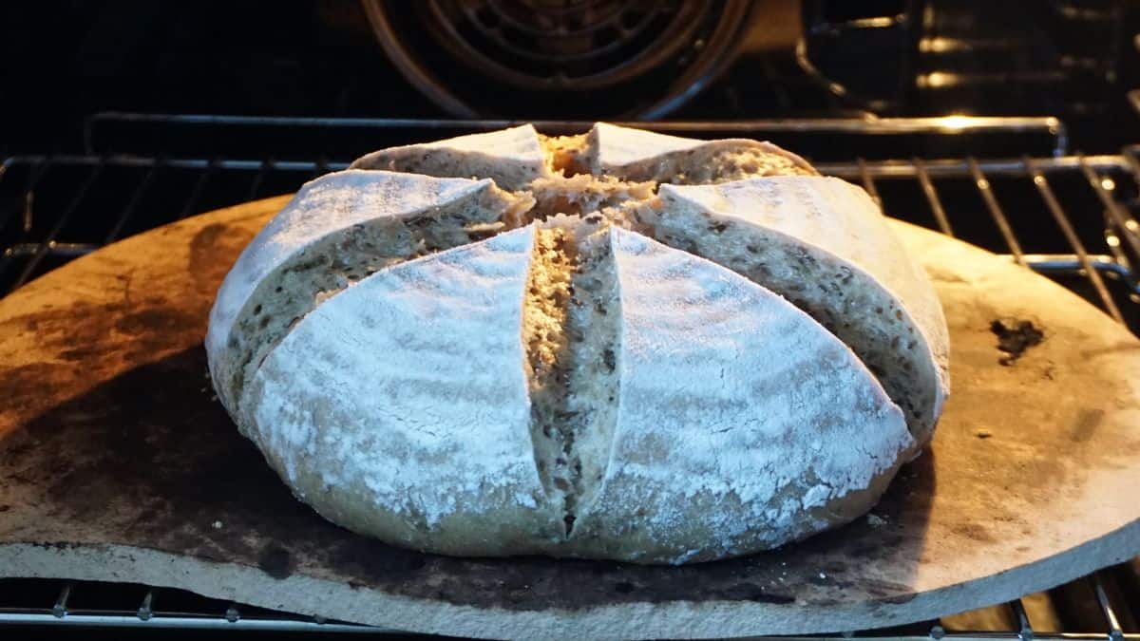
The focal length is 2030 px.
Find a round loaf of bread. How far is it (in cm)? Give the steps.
Position in the image: (582, 346)
Edges: (206, 340), (941, 357)
Span in pixels = √((941 − 206)² + (357 − 340)²) = 735 px
Actual span ≈ 25.0 cm
Distance = focal length × actual span / span in pixels = 2030 × 25.0 / 735 = 69.0 cm
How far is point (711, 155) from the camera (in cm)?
78.1
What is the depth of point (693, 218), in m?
0.731
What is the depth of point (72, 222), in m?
0.932
